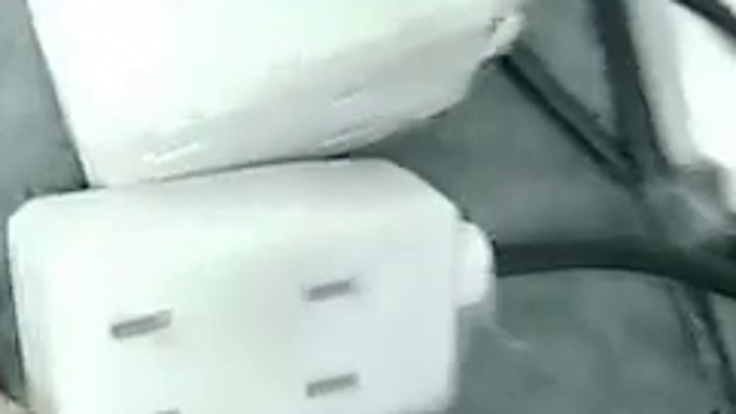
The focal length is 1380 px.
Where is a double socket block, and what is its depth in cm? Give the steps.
Location: (250, 333)
Opposite edges: (21, 358), (491, 293)
Span in the image = sqrt((491 - 21)^2 + (358 - 293)^2) = 474 px
Actual span: about 5.1 cm
Depth = focal length * actual span / span in the image = 1380 * 5.1 / 474 = 14.8 cm
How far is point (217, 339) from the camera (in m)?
0.144
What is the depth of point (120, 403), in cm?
14.3
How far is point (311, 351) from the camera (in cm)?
14.8
